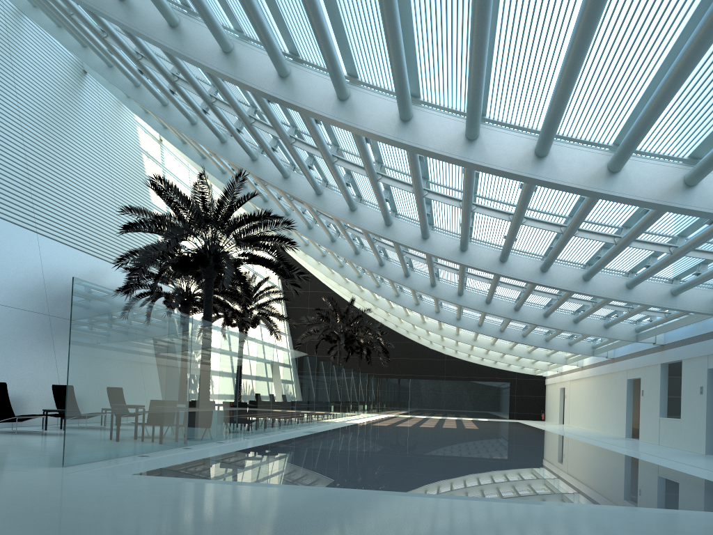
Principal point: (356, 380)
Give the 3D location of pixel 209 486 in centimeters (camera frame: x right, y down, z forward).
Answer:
(-174, 126, 720)

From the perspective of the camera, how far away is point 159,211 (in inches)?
1073

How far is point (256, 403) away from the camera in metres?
16.5

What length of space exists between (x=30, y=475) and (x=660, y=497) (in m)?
8.15

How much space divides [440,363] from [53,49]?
31.0 meters

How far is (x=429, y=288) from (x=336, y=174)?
8.63 m

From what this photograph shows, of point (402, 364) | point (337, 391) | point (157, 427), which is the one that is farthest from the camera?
point (402, 364)

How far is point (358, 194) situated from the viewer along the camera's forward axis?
14680 mm

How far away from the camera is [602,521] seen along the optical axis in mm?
5995

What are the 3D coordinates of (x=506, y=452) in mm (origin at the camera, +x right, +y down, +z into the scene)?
(3617, 1733, 14632)

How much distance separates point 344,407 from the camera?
2998 cm

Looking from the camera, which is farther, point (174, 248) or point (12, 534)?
point (174, 248)

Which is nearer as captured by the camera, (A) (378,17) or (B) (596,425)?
(A) (378,17)

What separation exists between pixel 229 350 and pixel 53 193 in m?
9.91

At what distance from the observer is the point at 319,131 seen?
10630 millimetres

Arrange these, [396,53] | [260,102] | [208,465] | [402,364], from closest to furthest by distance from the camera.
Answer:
[396,53] → [208,465] → [260,102] → [402,364]

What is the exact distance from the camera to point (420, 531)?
5.18m

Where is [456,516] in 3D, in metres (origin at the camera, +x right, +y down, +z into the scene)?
(0.98, 1.33, 5.94)

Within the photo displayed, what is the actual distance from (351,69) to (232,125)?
19.1 feet

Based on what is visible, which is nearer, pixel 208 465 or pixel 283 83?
pixel 283 83

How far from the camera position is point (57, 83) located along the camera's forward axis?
822 inches

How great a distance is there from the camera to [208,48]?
29.2ft

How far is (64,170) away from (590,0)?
19.7m
